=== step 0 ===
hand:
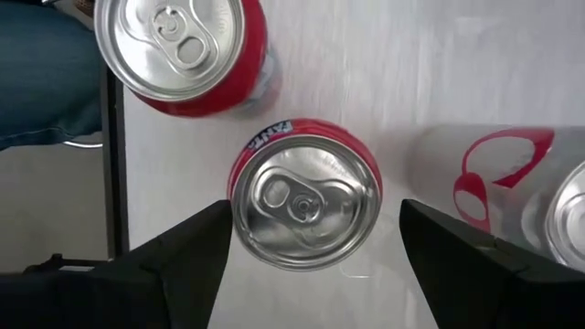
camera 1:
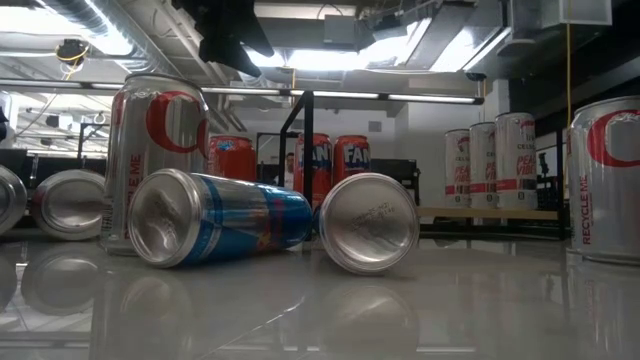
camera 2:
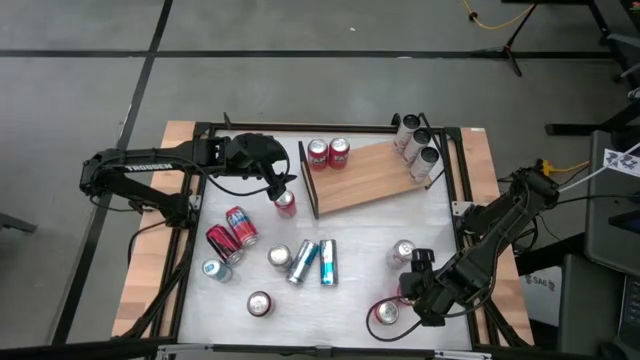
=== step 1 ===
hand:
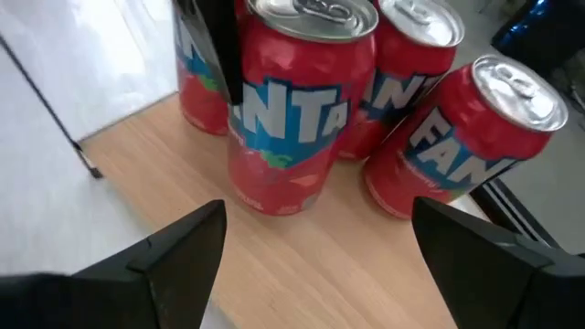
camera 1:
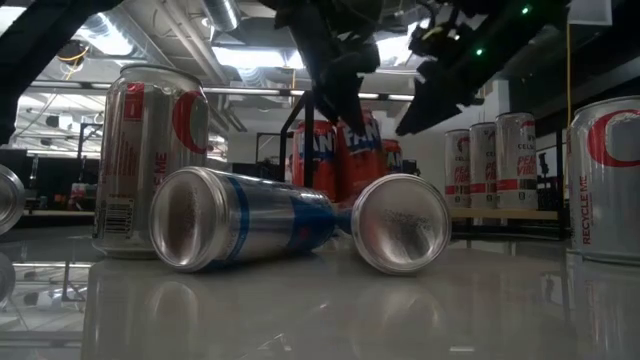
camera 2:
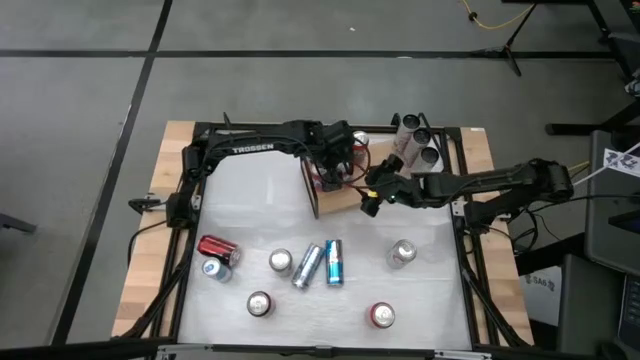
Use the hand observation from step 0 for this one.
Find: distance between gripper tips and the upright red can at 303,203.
0.8 cm

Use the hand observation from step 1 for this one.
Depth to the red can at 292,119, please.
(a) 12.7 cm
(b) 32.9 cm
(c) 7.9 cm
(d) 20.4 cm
a

